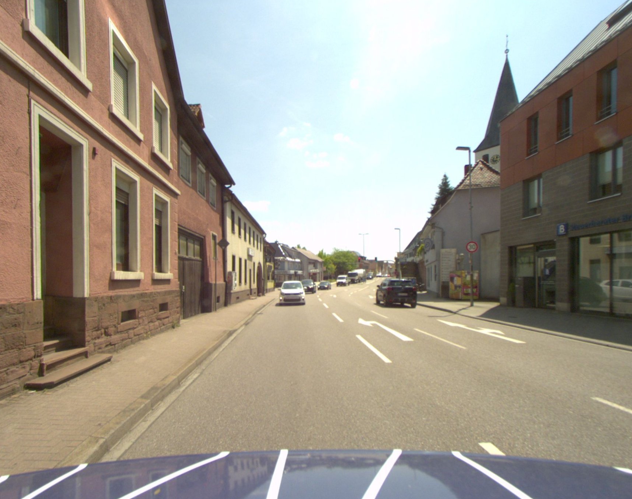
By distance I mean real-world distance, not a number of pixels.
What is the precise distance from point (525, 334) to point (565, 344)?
1.77m

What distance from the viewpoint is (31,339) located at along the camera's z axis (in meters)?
3.90

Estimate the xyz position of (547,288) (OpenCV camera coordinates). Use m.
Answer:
(11.52, 2.08, 18.09)

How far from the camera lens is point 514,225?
17617 mm

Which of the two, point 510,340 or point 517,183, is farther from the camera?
point 517,183

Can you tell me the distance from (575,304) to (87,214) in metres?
16.7

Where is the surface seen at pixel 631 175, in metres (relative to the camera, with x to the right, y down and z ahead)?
(10.01, -2.27, 12.14)

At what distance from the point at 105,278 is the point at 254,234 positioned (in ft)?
73.7

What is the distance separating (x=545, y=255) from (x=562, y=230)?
1614 millimetres

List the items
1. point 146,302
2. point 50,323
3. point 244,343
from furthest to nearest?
point 244,343, point 146,302, point 50,323

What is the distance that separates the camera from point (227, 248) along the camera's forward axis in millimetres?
14601

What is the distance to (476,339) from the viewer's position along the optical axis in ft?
29.6

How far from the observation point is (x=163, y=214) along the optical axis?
9177 millimetres

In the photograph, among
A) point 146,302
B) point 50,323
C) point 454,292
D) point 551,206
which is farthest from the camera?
point 454,292

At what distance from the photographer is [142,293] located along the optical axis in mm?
7377

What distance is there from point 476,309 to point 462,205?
1136 centimetres

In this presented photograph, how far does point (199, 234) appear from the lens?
1321 centimetres

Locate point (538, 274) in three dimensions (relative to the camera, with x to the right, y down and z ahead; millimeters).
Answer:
(9740, 1191, 15934)

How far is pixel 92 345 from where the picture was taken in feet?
17.2

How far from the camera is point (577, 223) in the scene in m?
14.1

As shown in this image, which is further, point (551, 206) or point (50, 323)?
point (551, 206)

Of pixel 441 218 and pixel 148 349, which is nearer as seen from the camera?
pixel 148 349

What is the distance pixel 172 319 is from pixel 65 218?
16.1 feet
